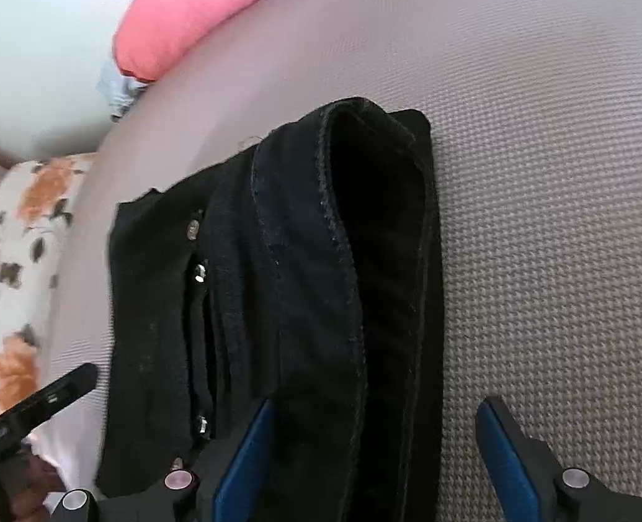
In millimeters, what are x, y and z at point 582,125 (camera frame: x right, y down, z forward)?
(100, -58, 120)

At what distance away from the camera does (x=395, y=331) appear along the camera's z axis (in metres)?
0.117

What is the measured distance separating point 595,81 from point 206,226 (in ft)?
0.584

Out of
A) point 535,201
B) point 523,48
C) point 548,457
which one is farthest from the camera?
point 523,48

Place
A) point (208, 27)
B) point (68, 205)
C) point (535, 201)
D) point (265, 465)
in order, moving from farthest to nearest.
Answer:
1. point (68, 205)
2. point (208, 27)
3. point (535, 201)
4. point (265, 465)

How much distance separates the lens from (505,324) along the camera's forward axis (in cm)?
11.6

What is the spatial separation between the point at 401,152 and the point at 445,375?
78 mm

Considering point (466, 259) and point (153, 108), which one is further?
point (153, 108)

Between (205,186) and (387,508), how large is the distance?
0.154 metres

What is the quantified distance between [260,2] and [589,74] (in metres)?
0.431

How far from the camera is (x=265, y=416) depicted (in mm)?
103

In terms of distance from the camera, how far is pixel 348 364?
0.102 metres

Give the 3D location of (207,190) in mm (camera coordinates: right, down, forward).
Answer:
(-54, -33, 174)

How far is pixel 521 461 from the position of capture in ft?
0.227

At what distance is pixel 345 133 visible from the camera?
115 mm

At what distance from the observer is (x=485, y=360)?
116 mm

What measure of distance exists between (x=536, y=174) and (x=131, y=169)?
0.483m

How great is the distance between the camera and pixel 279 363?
0.119 m

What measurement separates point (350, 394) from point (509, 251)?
0.075 meters

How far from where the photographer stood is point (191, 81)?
0.430 metres

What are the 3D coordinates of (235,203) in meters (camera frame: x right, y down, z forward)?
(-0.033, -0.022, 0.142)

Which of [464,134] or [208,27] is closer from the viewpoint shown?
[464,134]

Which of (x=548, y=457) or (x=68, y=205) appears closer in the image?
(x=548, y=457)
